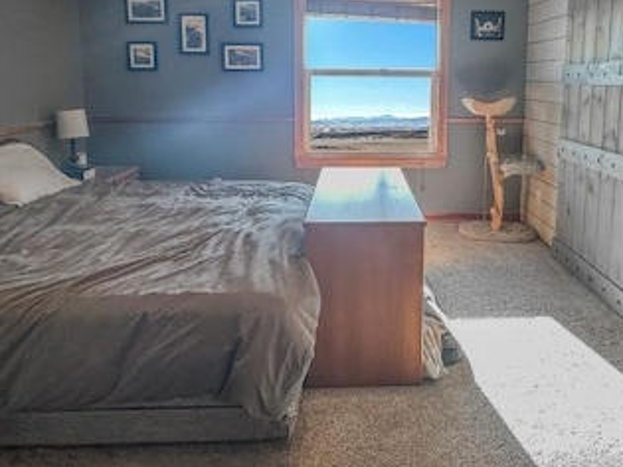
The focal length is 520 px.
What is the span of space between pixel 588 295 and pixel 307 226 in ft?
6.53

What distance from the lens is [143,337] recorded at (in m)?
1.92

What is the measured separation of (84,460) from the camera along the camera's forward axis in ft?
6.84

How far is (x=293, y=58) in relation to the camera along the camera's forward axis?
14.6 feet

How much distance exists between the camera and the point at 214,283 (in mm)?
2007

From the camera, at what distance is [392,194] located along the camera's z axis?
8.70ft

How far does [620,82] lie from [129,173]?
11.8 feet

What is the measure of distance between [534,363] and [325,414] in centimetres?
102

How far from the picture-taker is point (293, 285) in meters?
2.04

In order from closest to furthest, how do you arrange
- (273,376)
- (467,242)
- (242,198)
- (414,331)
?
1. (273,376)
2. (414,331)
3. (242,198)
4. (467,242)

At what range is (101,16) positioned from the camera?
14.7ft

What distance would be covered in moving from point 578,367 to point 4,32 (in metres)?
4.04

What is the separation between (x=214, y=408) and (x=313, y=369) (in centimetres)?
52

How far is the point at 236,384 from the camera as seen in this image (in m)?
1.91

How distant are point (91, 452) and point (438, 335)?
1.43 metres

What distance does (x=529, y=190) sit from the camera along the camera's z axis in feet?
14.4

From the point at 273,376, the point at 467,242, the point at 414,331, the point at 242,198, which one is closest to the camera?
the point at 273,376

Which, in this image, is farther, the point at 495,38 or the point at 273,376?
the point at 495,38

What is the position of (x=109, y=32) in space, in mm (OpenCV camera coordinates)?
(-1737, -1775, 4512)

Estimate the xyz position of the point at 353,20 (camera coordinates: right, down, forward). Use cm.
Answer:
(37, -190, 433)

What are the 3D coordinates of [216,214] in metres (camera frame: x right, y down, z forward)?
(-0.49, -0.13, 2.92)

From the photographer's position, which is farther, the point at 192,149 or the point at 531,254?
the point at 192,149
